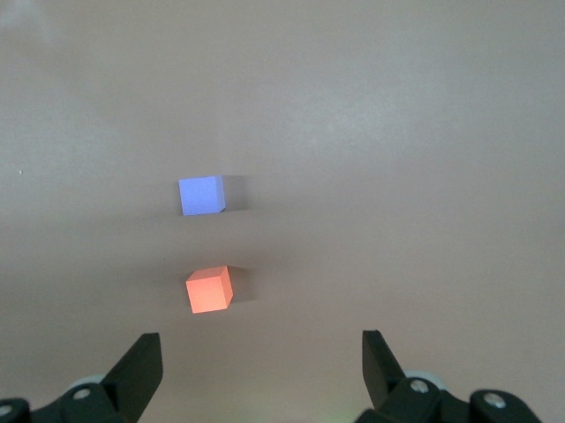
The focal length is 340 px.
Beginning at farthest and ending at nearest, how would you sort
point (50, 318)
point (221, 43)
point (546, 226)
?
1. point (50, 318)
2. point (546, 226)
3. point (221, 43)

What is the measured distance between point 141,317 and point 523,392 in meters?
0.774

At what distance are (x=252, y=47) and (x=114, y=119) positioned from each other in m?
0.274

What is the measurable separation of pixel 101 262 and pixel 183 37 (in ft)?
1.440

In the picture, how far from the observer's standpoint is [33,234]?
0.646m

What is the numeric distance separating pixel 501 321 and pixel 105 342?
78.1 centimetres

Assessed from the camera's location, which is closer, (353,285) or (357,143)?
(357,143)

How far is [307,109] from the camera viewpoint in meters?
0.590

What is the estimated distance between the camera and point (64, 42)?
1.910 ft

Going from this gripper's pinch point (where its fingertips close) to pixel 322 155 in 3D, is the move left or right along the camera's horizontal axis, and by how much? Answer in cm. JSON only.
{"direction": "right", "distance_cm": 7.8}

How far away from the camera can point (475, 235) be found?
2.037ft

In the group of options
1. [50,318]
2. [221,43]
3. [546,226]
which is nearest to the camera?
[221,43]

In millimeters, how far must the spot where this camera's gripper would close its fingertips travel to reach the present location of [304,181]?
466

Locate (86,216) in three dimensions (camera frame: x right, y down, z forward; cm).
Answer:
(-37.3, 0.7, 63.7)

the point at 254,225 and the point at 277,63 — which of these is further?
the point at 254,225

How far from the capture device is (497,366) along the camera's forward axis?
0.667 meters

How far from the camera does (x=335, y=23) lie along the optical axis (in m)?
0.563

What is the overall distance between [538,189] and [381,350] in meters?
0.637

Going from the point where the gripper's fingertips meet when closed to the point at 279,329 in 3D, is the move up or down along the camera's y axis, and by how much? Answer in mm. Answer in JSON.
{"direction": "down", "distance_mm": 168}

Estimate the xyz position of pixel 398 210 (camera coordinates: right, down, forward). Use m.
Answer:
(0.206, -0.005, 0.617)

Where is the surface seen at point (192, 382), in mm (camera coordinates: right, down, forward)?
(-190, 349, 695)

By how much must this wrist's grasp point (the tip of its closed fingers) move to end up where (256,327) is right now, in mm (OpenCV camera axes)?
(-45, 165, 505)

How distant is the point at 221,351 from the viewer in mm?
680

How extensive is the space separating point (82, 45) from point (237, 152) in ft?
1.051

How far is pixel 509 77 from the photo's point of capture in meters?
0.570

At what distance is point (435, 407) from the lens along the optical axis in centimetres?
9.5

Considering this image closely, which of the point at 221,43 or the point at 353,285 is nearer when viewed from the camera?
the point at 221,43
